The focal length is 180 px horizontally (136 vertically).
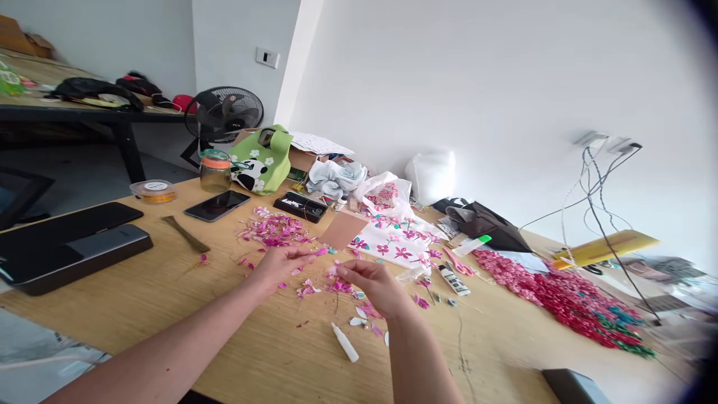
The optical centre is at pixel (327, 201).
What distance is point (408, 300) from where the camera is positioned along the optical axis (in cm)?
23.3

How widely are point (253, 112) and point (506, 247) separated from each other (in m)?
1.498

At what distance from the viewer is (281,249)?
1.012 feet

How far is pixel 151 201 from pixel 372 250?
607 millimetres

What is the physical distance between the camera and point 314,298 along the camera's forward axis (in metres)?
0.345

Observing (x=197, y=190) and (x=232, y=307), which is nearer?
(x=232, y=307)

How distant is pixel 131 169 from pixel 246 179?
957mm

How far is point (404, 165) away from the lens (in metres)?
1.168

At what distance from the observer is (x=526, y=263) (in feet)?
2.600

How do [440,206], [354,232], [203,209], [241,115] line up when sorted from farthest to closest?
[440,206] > [241,115] > [203,209] > [354,232]

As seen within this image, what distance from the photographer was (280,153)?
524mm

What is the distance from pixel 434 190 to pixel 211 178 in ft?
3.719

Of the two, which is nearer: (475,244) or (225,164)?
(225,164)

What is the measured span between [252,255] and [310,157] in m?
0.479

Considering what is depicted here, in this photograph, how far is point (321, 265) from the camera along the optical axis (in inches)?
16.39

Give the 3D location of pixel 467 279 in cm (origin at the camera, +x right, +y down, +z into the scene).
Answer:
(43.8, 32.6, 55.1)

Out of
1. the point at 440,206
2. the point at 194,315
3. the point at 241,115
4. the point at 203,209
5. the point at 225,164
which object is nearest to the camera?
the point at 194,315

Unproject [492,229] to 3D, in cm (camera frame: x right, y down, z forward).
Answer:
(71.0, 15.9, 75.8)

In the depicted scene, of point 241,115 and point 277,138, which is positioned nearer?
point 277,138

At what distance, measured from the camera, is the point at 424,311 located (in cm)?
39.7

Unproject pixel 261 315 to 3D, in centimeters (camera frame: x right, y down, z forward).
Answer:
(-11.1, 25.5, 29.6)

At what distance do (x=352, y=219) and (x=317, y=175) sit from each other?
38.5 centimetres

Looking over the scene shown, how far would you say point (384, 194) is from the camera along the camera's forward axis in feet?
2.686
